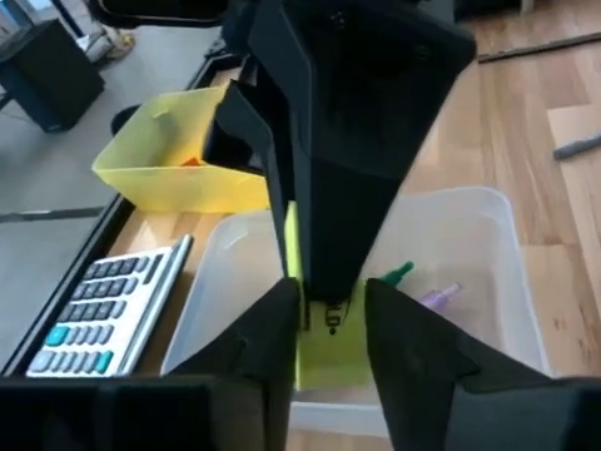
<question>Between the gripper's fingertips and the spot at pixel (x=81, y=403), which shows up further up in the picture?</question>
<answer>In the picture, the gripper's fingertips appear further up.</answer>
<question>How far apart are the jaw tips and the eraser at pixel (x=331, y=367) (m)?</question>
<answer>Right now, the eraser at pixel (x=331, y=367) is 0.018 m from the gripper tips.</answer>
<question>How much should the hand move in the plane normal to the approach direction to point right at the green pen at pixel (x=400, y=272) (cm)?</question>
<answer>Aligning the claw with the green pen at pixel (x=400, y=272) in gripper coordinates takes 5.7 cm right and 6.8 cm down.</answer>
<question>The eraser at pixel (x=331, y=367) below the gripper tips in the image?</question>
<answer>Yes.</answer>
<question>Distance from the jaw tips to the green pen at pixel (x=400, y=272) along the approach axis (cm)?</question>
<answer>The along-axis distance from the fingertips to the green pen at pixel (x=400, y=272) works out to 15.6 cm.</answer>
